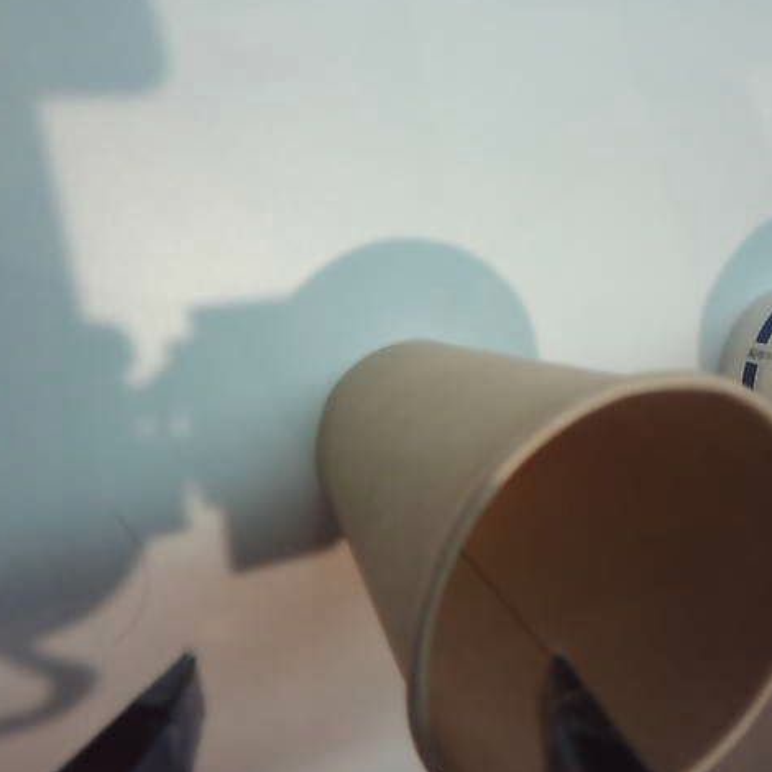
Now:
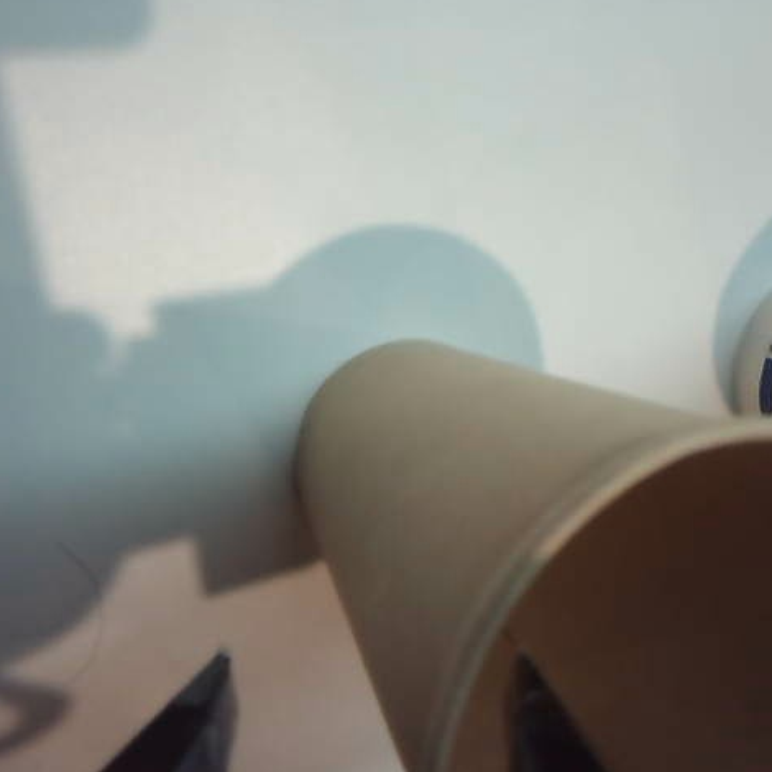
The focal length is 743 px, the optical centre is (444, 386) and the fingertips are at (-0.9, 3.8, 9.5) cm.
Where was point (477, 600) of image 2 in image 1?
[444, 523]
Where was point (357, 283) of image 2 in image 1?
[367, 291]
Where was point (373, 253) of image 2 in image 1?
[382, 265]
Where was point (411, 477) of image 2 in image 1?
[408, 438]
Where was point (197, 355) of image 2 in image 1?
[227, 355]
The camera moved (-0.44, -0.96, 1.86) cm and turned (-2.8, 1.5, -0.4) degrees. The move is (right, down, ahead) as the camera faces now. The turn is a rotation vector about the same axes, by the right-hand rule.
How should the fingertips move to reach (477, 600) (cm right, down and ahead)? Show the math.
Match in image 1: (444, 523)
Lens distortion: small
With the camera's turn undone = (444, 523) rotated by (2.8, -1.5, 0.4) degrees = (424, 486)
Shift in y = 486 - 600 = -114 px
Pixels from centre = 486 - 386 = 100 px
Depth = (focal length * move down - pixels from centre * move ahead) / shift = (743 * (-0.96) - 100 * 1.86) / (-114) = (-713.28 - 186) / (-114) = -899.28 / (-114) = 7.9 cm
Right of the camera = (x - centre x) * depth / focal length = (477 - 444) * 7.9 / 743 = 0.4 cm
Down from the camera = (y - centre y) * depth / focal length = (600 - 386) * 7.9 / 743 = 2.3 cm
Offset = (right, down, depth) - fingertips = (0.4, 2.3, 7.9) - (-0.9, 3.8, 9.5) = (1.3, -1.5, -1.6) cm
Would closing now pinch that exact spot? no
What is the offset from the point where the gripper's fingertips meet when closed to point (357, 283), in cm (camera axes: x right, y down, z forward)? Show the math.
Match in image 1: (367, 291)
Lens distortion: small
With the camera's turn undone = (367, 291) rotated by (2.8, -1.5, 0.4) degrees = (347, 253)
Shift in y = 253 - 283 = -30 px
Pixels from centre = 253 - 386 = -133 px
Depth = (focal length * move down - pixels from centre * move ahead) / shift = (743 * (-0.96) - (-133) * 1.86) / (-30) = (-713.28 - (-247.38)) / (-30) = -465.9 / (-30) = 15.5 cm
Right of the camera = (x - centre x) * depth / focal length = (357 - 444) * 15.5 / 743 = -1.8 cm
Down from the camera = (y - centre y) * depth / focal length = (283 - 386) * 15.5 / 743 = -2.1 cm
Offset = (right, down, depth) - fingertips = (-1.8, -2.1, 15.5) - (-0.9, 3.8, 9.5) = (-0.9, -5.9, 6.0) cm
Would closing now pinch that exact spot? no
